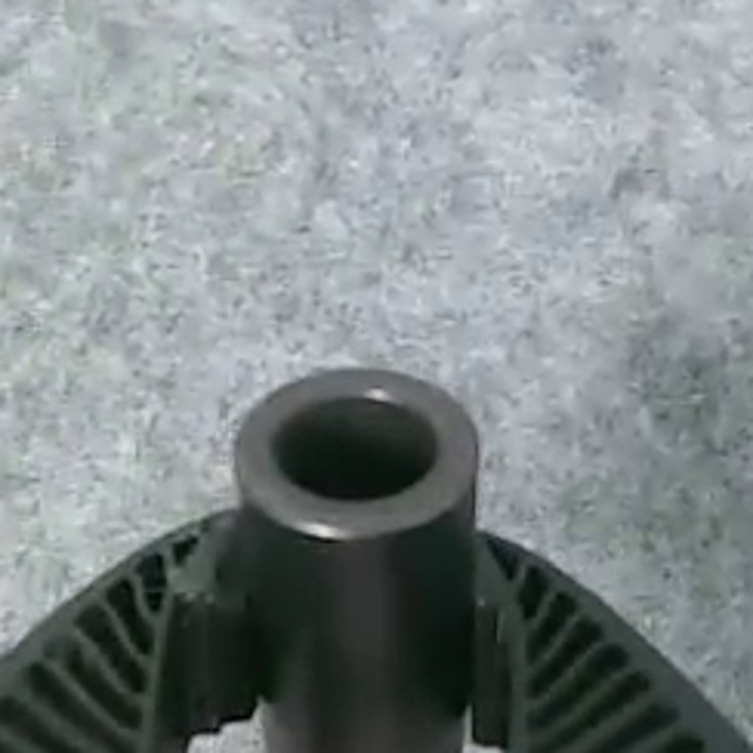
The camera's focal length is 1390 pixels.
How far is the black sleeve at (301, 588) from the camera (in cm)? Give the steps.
Actual size ≈ 2.5 cm
Opposite edges: (178, 586), (474, 591)
Size in the image = √((474 − 178)² + (591 − 586)²) = 296 px
Distance from the camera = focal length × actual size / size in the image = 1390 × 2.5 / 296 = 11.7 cm
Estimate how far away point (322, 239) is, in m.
0.234
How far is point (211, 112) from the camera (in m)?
0.244
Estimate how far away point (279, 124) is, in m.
0.242
